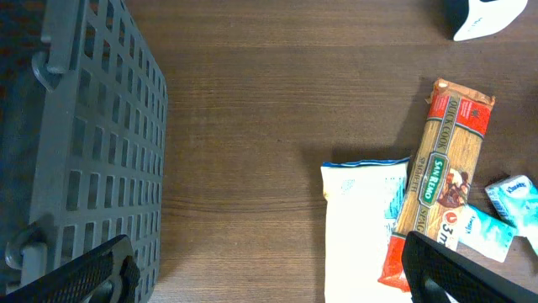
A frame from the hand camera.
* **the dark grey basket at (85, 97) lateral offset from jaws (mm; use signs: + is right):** -137
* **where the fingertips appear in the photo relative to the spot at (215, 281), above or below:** above
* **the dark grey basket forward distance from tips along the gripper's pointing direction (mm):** 126
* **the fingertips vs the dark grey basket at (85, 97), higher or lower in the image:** lower
